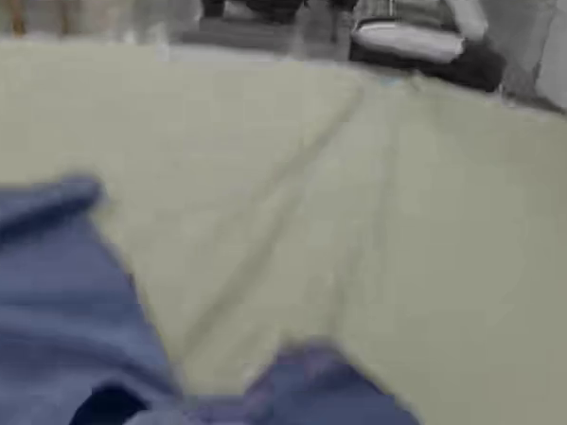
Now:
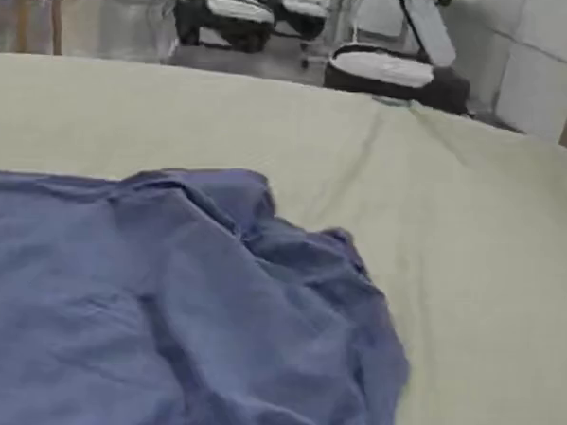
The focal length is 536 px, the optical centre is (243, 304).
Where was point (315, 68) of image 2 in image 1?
[342, 42]
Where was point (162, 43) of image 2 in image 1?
[187, 15]
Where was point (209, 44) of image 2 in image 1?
[233, 16]
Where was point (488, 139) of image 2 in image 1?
[503, 124]
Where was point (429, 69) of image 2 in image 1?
[458, 40]
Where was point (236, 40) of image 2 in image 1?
[262, 12]
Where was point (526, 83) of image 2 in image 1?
[565, 54]
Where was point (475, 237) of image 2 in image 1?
[442, 255]
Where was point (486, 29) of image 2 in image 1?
out of view
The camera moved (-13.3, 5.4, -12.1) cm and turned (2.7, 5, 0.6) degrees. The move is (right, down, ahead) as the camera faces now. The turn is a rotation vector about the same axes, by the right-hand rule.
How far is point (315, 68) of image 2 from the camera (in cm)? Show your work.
In image 1: (342, 42)
Lens distortion: too large to triangulate
Estimated depth ≈ 339.8 cm
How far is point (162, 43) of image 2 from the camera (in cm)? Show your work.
In image 1: (187, 15)
Lens distortion: too large to triangulate
Estimated depth ≈ 364.4 cm
